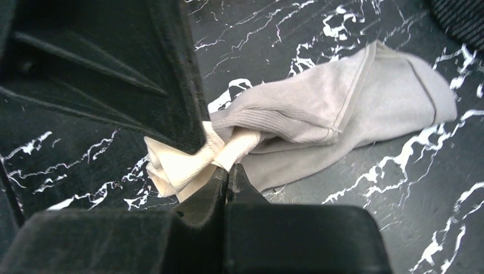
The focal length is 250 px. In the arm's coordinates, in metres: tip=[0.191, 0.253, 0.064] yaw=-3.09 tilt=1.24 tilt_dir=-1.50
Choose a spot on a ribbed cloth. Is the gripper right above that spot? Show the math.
Ribbed cloth: at (459, 13)
Spot straight below the gripper: (229, 168)
Gap right in the picture ~ 0.211 m
Gap up in the picture ~ 0.153 m
Picture right, in the arm's axes = (cos(yaw), sin(yaw)) = (cos(-3.09), sin(-3.09)) = (-0.999, -0.052)
Picture up, in the arm's axes = (-sin(yaw), cos(yaw)) = (0.052, -0.999)
Move = gap right * picture right + gap up * picture up = 0.211 * (-0.999, -0.052) + 0.153 * (0.052, -0.999) = (-0.203, -0.164) m
Goal = tip + move = (0.191, 0.253) + (-0.203, -0.164) = (-0.012, 0.089) m
Distance to move = sqrt((-0.203)**2 + (-0.164)**2) = 0.261 m
Lined up (within 0.02 m)? 0.261 >= 0.02, so no
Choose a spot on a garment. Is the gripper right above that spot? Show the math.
Garment: at (367, 98)
Spot straight below the gripper: (229, 168)
Gap right in the picture ~ 0.108 m
Gap up in the picture ~ 0.064 m
Picture right, in the arm's axes = (cos(yaw), sin(yaw)) = (cos(-3.09), sin(-3.09)) = (-0.999, -0.052)
Picture up, in the arm's axes = (-sin(yaw), cos(yaw)) = (0.052, -0.999)
Move = gap right * picture right + gap up * picture up = 0.108 * (-0.999, -0.052) + 0.064 * (0.052, -0.999) = (-0.105, -0.070) m
Goal = tip + move = (0.191, 0.253) + (-0.105, -0.070) = (0.086, 0.183) m
Distance to move = sqrt((-0.105)**2 + (-0.070)**2) = 0.126 m
Lined up (within 0.02 m)? 0.126 >= 0.02, so no
